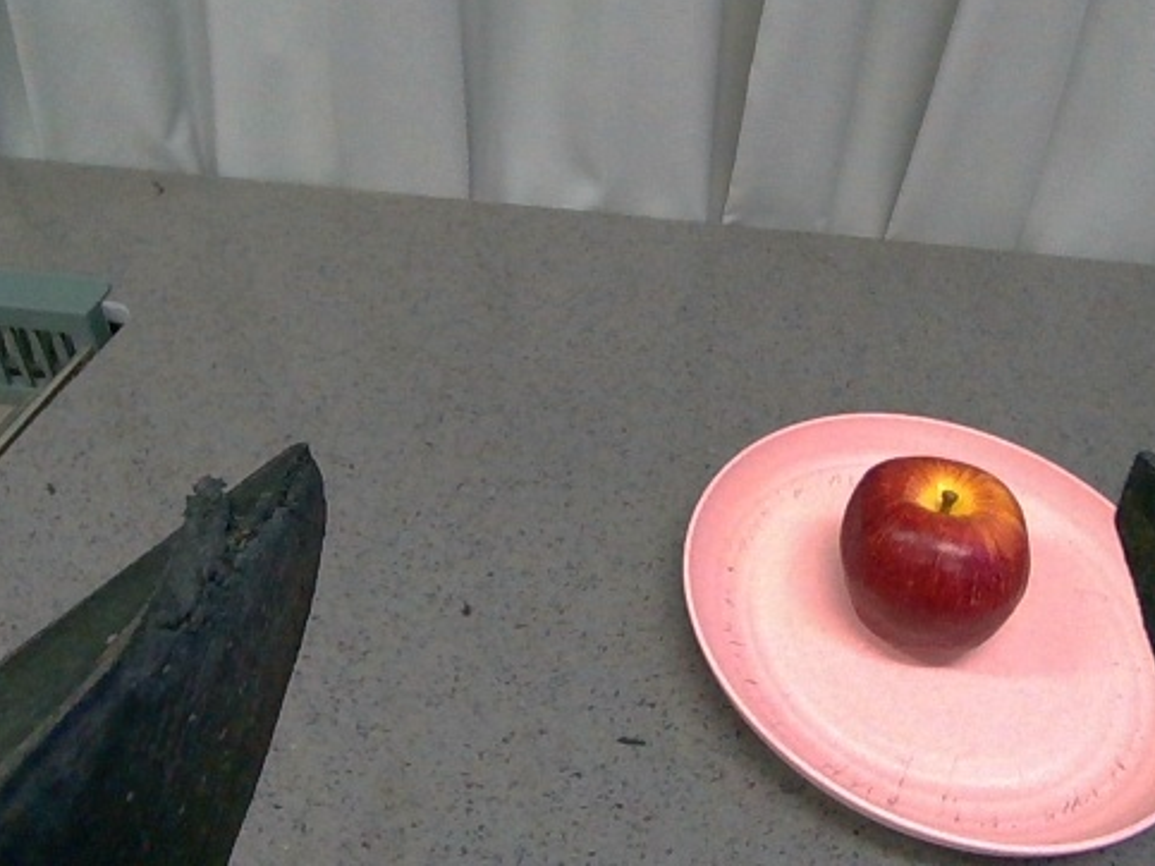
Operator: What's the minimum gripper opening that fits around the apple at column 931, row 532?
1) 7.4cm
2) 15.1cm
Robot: 1)
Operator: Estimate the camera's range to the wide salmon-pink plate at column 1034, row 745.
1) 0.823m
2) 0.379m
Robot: 2)
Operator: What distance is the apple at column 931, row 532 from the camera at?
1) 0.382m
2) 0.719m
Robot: 1)
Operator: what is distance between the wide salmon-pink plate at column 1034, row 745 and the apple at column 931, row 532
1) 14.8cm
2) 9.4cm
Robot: 2)
